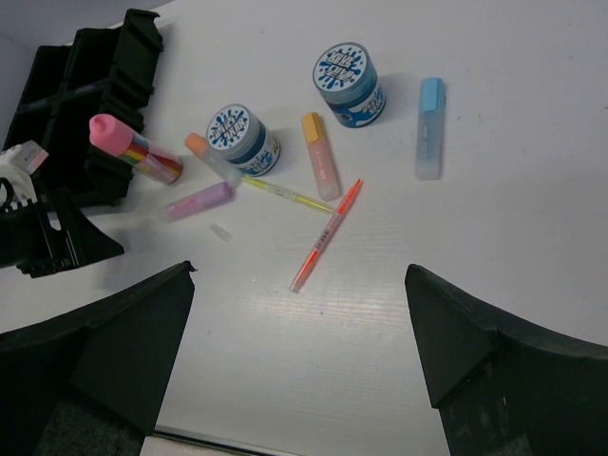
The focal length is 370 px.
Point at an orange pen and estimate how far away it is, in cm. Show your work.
Position in the image: (326, 237)
Edge pixels: (293, 290), (360, 179)
Span in the image = sqrt((360 - 293)^2 + (290 - 179)^2) = 130 px
Physical span ≈ 14.4 cm
Depth = focal length * physical span / span in the image = 370 * 14.4 / 130 = 41.0 cm
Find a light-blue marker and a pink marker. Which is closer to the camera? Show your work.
Light-blue marker: pixel (431, 87), depth ≈ 39.7 cm
Pink marker: pixel (112, 137), depth ≈ 43.9 cm
Depths: 39.7 < 43.9
Answer: light-blue marker
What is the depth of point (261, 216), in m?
0.46
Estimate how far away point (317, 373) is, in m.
0.37
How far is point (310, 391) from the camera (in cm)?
37.1
